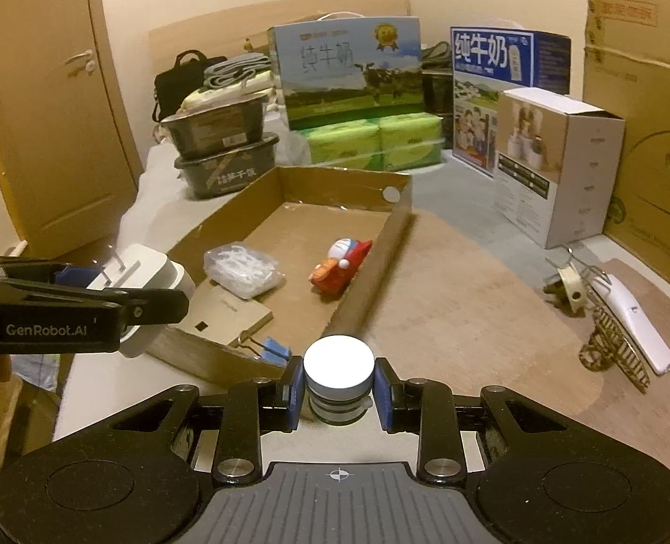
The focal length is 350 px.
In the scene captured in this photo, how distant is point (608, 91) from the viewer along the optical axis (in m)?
0.323

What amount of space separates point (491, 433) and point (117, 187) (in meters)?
1.960

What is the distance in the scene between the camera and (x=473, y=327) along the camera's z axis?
1.040ft

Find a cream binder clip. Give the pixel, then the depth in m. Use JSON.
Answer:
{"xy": [569, 285], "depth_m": 0.294}

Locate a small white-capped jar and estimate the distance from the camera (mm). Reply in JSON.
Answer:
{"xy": [338, 375], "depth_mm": 126}

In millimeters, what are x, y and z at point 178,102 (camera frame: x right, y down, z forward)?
(-685, -746, 1314)

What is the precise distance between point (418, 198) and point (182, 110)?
994mm

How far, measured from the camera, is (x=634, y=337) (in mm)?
260

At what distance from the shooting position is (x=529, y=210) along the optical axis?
0.413 meters

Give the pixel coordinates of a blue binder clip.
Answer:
[271,351]

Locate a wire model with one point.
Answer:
(616, 347)

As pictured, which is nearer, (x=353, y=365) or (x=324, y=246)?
(x=353, y=365)

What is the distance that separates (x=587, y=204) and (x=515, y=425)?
1.456 ft

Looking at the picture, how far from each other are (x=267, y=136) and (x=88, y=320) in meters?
0.614

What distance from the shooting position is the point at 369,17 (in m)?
0.506

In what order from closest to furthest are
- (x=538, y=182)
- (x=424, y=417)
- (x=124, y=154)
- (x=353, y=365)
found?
1. (x=424, y=417)
2. (x=353, y=365)
3. (x=538, y=182)
4. (x=124, y=154)

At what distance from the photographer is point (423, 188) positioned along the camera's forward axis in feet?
1.861

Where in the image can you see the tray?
(373,280)

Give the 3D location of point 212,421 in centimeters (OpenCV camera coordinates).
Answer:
(-3.4, 4.0, 8.6)

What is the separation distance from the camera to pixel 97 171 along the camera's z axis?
1474 millimetres

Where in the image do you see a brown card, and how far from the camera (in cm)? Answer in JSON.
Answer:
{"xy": [224, 311], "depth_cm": 35.4}

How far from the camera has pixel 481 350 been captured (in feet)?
0.963

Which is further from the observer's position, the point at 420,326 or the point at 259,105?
the point at 259,105
